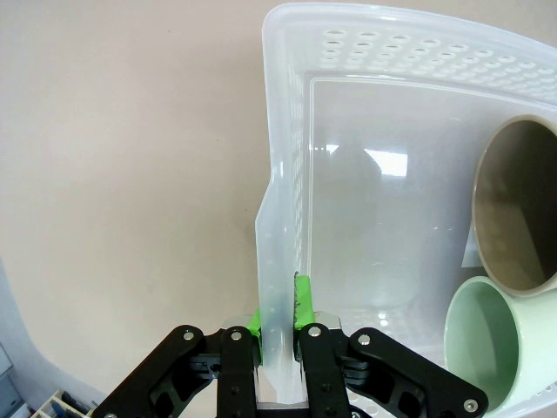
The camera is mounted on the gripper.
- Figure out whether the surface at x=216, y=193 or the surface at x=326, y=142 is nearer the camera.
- the surface at x=326, y=142
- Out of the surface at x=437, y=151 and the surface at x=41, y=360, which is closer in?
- the surface at x=437, y=151
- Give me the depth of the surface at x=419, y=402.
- 76 mm
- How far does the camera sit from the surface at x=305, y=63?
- 168 mm
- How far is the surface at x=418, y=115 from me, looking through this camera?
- 179 mm
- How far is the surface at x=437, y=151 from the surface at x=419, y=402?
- 158 mm
